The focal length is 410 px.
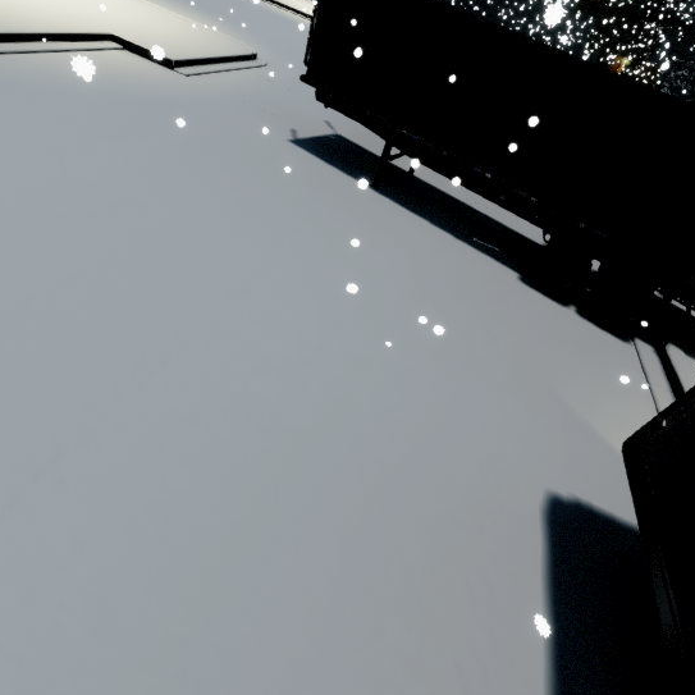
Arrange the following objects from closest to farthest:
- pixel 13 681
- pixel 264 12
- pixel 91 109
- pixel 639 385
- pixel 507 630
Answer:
pixel 13 681, pixel 507 630, pixel 639 385, pixel 91 109, pixel 264 12

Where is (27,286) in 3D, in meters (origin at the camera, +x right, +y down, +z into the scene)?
(-3.57, -0.70, 4.71)

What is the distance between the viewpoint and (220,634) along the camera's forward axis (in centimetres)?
301

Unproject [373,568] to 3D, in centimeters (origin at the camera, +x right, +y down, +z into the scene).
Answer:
(23, 188, 358)

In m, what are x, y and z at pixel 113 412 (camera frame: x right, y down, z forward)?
(-2.17, 0.60, 3.93)

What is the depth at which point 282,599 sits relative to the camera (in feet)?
10.7

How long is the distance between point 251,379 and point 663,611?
393cm

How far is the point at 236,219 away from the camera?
22.5 feet

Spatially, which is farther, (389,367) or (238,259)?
(238,259)

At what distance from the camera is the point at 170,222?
20.7 ft

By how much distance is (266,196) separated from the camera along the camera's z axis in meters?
7.74

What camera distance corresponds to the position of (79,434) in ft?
12.2

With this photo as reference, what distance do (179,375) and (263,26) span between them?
23.2 meters

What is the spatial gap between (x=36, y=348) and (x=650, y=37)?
69.0m

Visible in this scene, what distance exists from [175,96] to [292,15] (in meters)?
22.2

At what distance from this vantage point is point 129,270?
210 inches

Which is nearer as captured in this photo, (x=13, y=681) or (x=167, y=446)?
(x=13, y=681)

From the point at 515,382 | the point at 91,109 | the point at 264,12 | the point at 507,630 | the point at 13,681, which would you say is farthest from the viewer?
the point at 264,12

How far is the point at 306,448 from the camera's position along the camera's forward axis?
4205 millimetres

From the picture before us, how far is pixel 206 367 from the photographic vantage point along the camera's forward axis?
4581mm

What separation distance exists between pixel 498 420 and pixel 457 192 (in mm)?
7759

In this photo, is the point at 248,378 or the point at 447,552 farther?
the point at 248,378

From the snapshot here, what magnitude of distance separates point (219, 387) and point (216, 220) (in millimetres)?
3440
